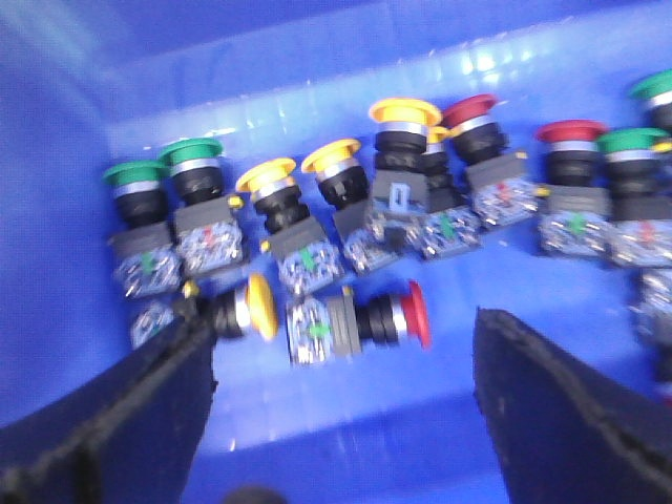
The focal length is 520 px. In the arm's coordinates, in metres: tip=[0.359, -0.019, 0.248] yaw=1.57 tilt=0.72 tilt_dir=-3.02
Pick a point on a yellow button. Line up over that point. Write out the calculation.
Yellow button: at (274, 170)
Going straight down, the gripper lands at: (360, 407)
Offset right in the picture ≈ -0.047 m
Offset up in the picture ≈ 0.121 m
Picture right, in the arm's axes = (cos(yaw), sin(yaw)) = (cos(1.57), sin(1.57)) = (0.001, 1.000)
Picture up, in the arm's axes = (-sin(yaw), cos(yaw)) = (-1.000, 0.001)
Move = offset right × picture right + offset up × picture up = -0.047 × (0.001, 1.000) + 0.121 × (-1.000, 0.001) = (-0.121, -0.047) m
Goal = tip + move = (0.359, -0.019) + (-0.121, -0.047) = (0.238, -0.066) m
Distance to move = √((-0.121)² + (-0.047)²) = 0.130 m
Lined up to begin with (within 0.02 m)? 0.130 ≥ 0.02, so no
